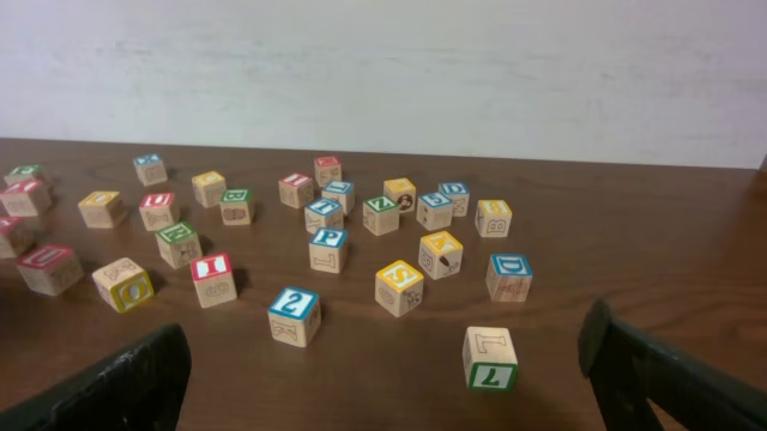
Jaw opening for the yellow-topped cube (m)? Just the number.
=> 0.043
